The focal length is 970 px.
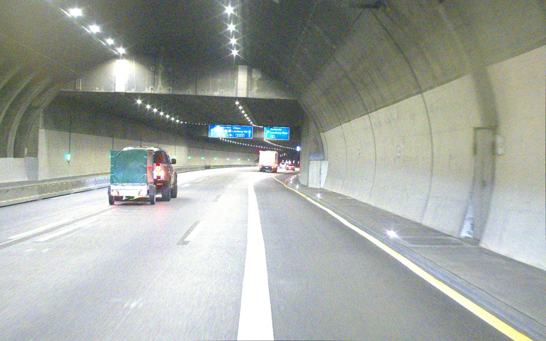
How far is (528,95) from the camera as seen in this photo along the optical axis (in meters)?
14.5

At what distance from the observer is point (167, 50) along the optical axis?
2198 inches

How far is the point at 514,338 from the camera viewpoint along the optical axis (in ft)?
28.7

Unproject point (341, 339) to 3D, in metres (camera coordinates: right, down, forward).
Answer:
(0.61, 1.51, 8.58)

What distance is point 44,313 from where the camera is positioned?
964cm

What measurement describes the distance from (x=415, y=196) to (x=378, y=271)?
11.5 metres

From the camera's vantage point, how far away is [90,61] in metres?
52.7

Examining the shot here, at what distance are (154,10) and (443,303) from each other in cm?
3431

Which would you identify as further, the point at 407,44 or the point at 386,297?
the point at 407,44

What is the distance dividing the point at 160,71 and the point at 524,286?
4544cm

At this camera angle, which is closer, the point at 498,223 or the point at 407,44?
the point at 498,223

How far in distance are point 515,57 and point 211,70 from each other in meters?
42.0

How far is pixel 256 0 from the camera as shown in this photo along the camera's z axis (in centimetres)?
3400

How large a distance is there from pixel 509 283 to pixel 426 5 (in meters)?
7.17

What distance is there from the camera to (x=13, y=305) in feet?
33.3

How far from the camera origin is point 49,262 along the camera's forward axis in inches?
561

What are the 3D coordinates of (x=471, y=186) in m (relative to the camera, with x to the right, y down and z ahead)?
(3.84, 0.37, 18.68)

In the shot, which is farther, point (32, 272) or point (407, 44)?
point (407, 44)

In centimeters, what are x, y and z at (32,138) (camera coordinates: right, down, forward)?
(-1345, -158, 5502)

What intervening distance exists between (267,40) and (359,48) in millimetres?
16192

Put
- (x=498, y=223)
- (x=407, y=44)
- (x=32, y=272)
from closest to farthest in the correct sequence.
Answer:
1. (x=32, y=272)
2. (x=498, y=223)
3. (x=407, y=44)

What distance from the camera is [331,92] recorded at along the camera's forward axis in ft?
135

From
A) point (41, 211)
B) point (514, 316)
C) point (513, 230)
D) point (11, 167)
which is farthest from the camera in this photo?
point (11, 167)
